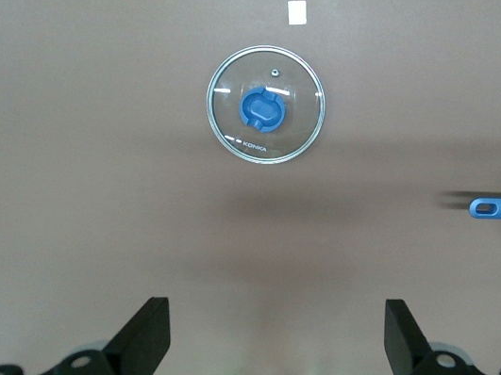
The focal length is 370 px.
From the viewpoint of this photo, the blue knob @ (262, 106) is 50.2 cm away.
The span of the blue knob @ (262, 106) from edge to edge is 6.6 cm.
